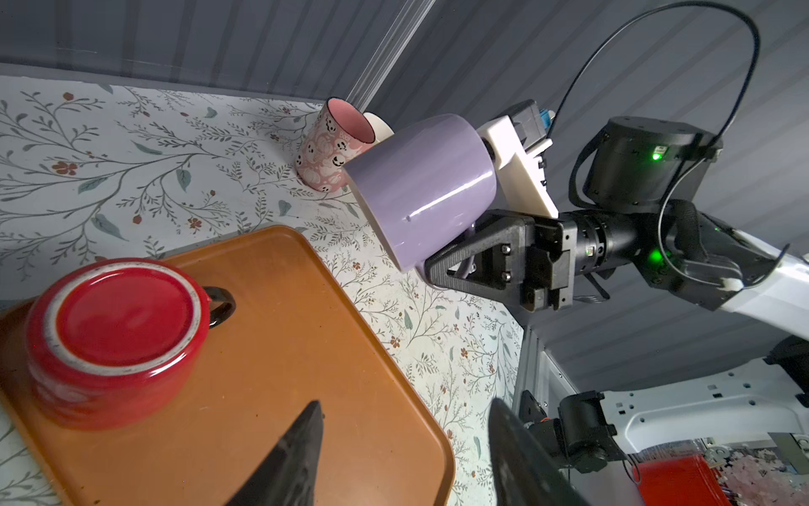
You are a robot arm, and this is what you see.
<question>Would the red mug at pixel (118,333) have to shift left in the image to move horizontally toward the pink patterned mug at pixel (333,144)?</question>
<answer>no</answer>
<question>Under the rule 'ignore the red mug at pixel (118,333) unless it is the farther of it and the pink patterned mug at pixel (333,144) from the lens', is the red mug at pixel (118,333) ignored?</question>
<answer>yes</answer>
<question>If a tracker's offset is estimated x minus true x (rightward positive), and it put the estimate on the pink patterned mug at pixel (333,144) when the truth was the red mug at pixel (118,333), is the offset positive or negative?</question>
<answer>positive</answer>
